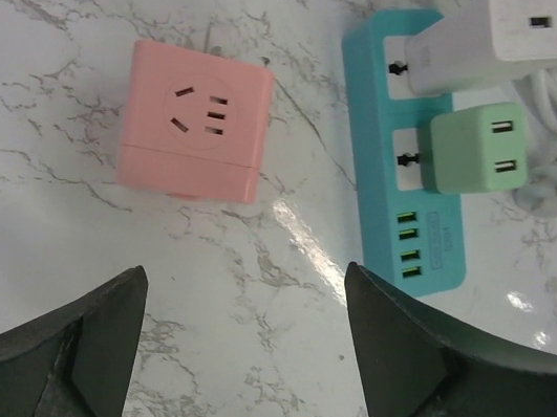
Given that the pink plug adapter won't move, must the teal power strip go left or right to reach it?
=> left
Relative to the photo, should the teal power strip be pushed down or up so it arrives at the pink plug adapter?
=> up
